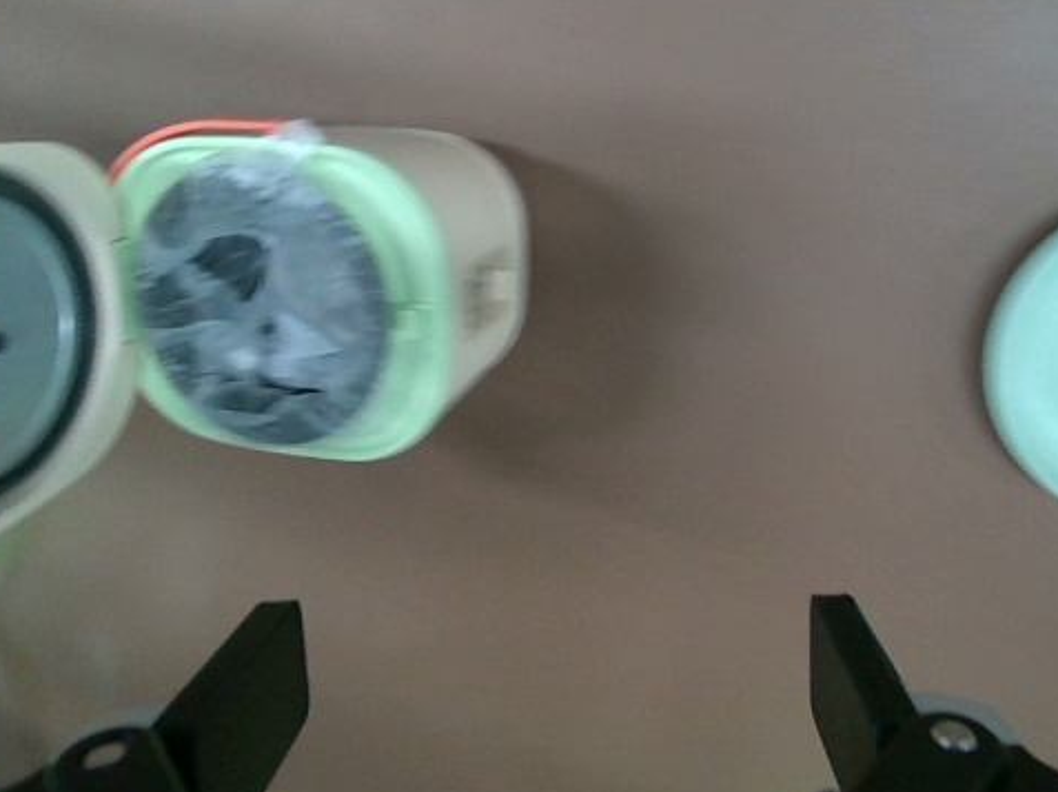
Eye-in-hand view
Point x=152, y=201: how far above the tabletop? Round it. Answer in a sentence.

Measured up from the tabletop, point x=152, y=201 is at 0.18 m.

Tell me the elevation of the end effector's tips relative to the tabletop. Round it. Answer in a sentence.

The tool tip's height over the tabletop is 0.39 m.

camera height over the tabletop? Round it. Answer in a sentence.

The camera is 0.52 m above the tabletop.

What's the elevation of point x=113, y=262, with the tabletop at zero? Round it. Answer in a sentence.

Point x=113, y=262 is 0.19 m above the tabletop.

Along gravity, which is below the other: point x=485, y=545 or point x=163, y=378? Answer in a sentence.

Of point x=485, y=545 and point x=163, y=378, point x=485, y=545 is lower.

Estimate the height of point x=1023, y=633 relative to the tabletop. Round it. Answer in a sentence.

Measured up from the tabletop, point x=1023, y=633 is at 0.00 m.

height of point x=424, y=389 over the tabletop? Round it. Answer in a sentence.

Point x=424, y=389 is 0.17 m above the tabletop.

